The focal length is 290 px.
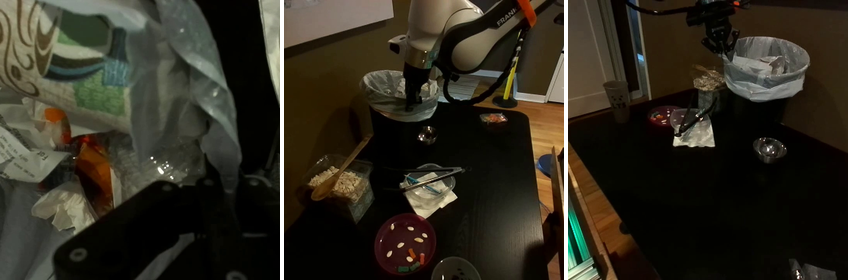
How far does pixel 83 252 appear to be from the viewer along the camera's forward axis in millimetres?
87

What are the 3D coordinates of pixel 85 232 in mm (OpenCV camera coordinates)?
(-18, 31, 96)

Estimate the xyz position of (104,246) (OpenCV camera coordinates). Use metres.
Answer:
(-0.011, 0.033, 0.089)

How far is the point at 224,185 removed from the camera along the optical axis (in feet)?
0.43

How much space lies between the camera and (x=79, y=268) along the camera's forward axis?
0.08 metres

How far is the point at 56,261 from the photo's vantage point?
0.271 feet

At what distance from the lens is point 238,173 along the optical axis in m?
0.13

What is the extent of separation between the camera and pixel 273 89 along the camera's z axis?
424 millimetres

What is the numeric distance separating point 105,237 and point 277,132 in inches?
12.65

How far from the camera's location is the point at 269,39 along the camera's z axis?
1.290ft

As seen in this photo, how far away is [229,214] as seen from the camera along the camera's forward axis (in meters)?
0.10

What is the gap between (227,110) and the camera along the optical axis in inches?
4.75

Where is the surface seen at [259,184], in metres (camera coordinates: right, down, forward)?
(0.053, 0.020, 0.123)
